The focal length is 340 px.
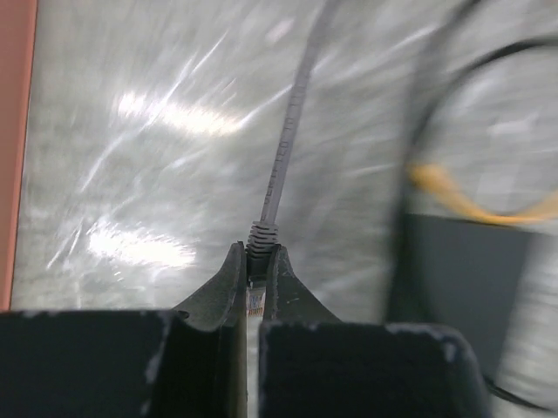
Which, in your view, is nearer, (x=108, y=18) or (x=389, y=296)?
(x=108, y=18)

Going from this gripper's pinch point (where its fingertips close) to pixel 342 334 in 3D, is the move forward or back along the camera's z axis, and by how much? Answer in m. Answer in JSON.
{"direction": "back", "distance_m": 0.116}

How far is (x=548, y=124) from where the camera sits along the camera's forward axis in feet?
0.805

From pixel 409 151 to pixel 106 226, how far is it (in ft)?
0.687

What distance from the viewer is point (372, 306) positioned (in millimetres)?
253

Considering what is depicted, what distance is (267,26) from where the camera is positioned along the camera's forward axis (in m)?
0.212

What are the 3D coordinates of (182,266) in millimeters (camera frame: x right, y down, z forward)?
(-64, 38, 231)

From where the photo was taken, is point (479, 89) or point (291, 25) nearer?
point (291, 25)

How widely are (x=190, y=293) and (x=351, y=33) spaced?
203 mm

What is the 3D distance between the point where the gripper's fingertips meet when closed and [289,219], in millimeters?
87

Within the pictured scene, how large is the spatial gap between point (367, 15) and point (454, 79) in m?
0.074

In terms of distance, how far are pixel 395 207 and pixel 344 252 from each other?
0.048 meters

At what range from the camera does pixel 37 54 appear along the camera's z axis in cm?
19.9

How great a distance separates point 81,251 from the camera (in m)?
0.221

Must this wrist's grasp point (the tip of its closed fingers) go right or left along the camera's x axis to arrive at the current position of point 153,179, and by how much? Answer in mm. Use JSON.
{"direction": "left", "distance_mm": 74}

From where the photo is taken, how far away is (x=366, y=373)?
31 millimetres

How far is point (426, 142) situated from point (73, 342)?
0.807ft

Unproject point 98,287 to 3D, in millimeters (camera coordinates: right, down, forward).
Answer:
(-120, 51, 226)

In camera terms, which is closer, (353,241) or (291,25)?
(291,25)

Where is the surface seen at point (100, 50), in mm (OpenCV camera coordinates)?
(-106, -96, 202)

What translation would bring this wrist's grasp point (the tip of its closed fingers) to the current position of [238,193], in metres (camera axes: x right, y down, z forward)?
(-0.020, -0.029, 0.078)

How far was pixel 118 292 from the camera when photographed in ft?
0.749

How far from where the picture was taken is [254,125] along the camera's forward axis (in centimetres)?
22.1

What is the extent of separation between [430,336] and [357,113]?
0.699 ft

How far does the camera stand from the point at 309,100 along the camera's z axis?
0.222 m
